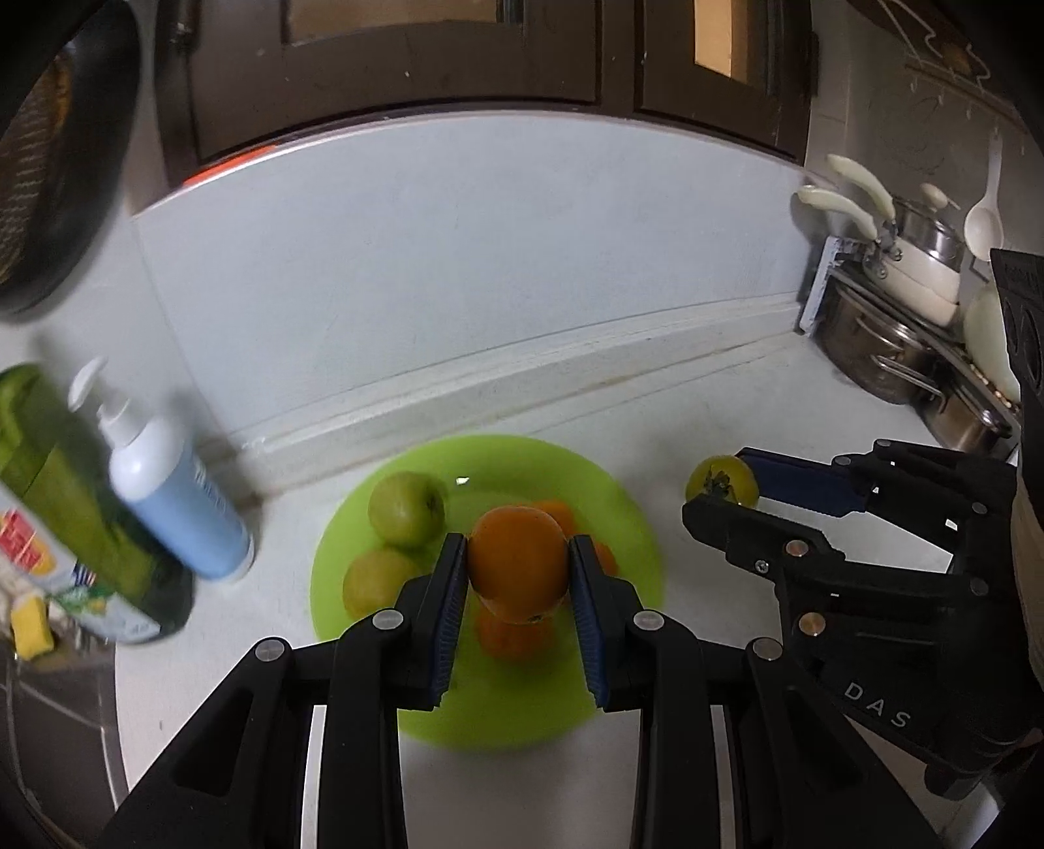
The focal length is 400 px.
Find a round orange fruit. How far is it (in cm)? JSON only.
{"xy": [516, 546], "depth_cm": 10.6}
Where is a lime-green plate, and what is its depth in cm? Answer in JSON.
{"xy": [494, 706], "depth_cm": 18.0}
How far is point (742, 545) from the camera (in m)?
0.107
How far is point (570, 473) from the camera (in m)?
0.288
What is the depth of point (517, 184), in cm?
23.7
